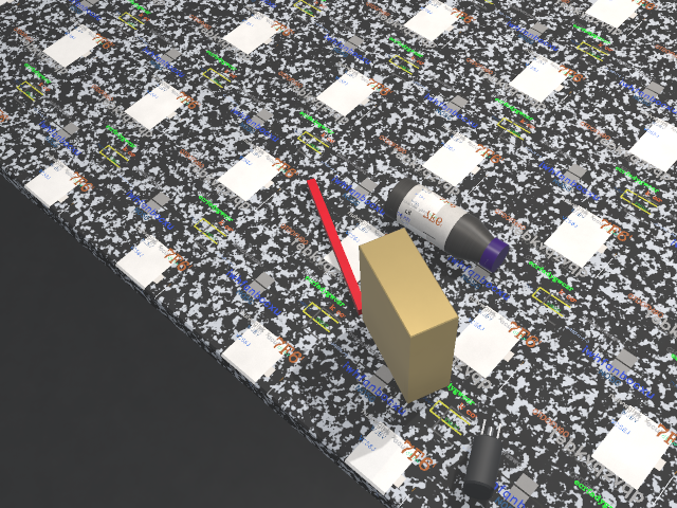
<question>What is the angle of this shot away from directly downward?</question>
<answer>~34°</answer>
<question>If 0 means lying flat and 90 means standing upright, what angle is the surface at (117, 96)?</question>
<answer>~0°</answer>
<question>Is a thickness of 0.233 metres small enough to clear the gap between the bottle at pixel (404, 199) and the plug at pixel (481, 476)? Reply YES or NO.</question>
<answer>NO</answer>
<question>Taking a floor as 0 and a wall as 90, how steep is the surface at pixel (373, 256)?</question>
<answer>~1°</answer>
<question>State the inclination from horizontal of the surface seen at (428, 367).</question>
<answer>~90°</answer>
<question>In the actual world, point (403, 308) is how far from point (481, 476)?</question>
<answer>~0.145 metres</answer>
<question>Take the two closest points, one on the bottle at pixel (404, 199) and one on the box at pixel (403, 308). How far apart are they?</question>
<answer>~0.062 metres</answer>
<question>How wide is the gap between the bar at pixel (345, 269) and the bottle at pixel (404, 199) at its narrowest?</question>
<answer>~0.050 metres</answer>
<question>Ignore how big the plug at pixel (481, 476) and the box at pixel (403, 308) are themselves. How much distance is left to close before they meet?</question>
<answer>~0.049 metres</answer>
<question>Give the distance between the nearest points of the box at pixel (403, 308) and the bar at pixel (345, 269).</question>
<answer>~0.005 metres</answer>
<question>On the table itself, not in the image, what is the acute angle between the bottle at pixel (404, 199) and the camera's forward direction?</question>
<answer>~46°</answer>
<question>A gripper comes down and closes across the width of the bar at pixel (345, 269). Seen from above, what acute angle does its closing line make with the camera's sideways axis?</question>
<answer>~14°</answer>
